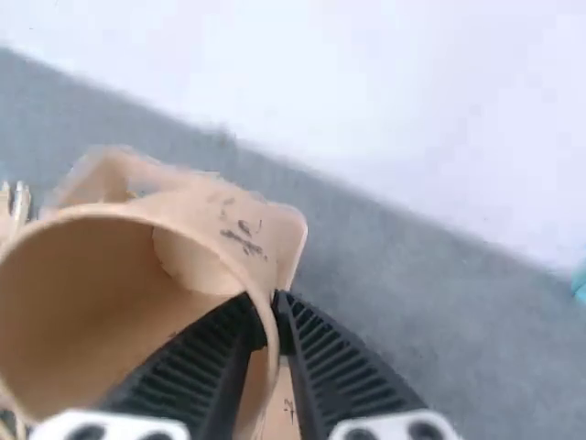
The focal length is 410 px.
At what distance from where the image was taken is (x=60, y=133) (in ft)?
1.539

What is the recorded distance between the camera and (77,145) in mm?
465

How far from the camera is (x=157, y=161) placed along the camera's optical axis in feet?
1.566

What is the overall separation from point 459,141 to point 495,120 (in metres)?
0.043

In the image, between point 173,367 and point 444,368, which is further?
point 444,368

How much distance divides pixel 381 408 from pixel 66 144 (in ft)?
1.595

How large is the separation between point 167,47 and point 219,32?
0.075 metres

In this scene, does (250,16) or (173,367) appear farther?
(250,16)

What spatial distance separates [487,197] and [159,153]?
0.396 metres

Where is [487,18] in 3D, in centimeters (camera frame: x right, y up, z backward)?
(16.3, 17.8, -36.5)

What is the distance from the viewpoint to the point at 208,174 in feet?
1.588

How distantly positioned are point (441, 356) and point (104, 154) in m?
0.355

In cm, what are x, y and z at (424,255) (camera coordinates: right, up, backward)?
(14.5, -4.1, -49.1)

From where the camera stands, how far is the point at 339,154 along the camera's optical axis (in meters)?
0.523

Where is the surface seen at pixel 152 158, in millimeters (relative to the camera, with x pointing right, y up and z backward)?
(-173, 72, -479)

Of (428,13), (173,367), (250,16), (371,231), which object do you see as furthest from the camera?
(371,231)

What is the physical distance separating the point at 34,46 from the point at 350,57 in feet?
1.358

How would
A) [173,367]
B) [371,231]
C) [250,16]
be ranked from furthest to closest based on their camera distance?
[371,231]
[250,16]
[173,367]

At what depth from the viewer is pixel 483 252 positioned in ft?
1.696

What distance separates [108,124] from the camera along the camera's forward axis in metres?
0.493

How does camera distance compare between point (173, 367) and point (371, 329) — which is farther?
point (371, 329)

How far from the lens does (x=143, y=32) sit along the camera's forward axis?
0.479m

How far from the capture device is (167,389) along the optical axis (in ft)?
0.276
